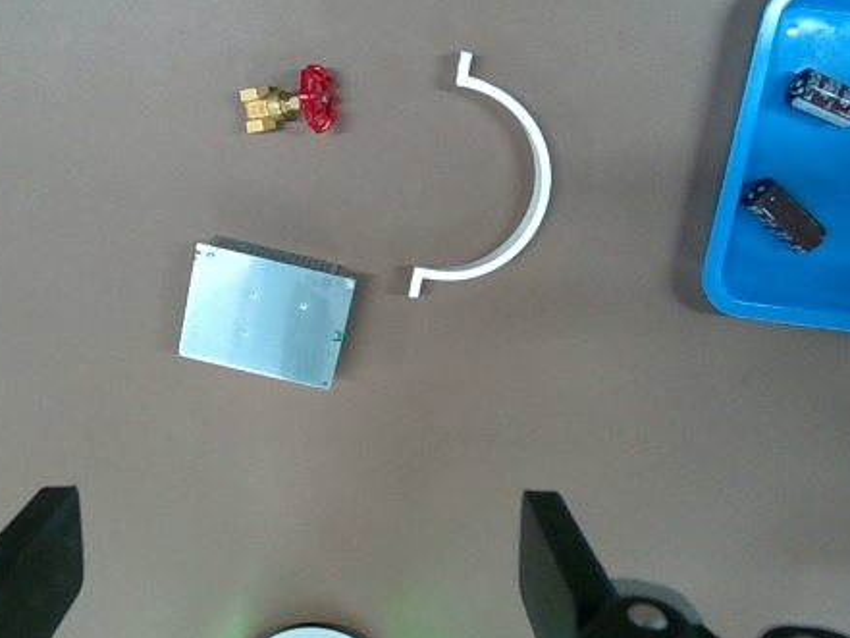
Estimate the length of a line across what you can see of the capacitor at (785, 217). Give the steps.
Real size ≈ 6.8 cm
Edge pixels: (749, 184), (816, 246)
Size in pixels = sqrt((816 - 749)^2 + (246 - 184)^2) = 91 px
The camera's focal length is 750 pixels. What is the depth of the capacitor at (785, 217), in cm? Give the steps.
Distance from the camera = focal length * real size / size in pixels = 750 * 6.8 / 91 = 56.0 cm
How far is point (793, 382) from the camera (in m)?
0.634
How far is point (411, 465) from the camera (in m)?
0.669
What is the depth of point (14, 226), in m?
0.636
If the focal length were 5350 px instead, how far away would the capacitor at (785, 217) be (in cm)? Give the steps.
Distance from the camera = focal length * real size / size in pixels = 5350 * 6.8 / 91 = 399.8 cm
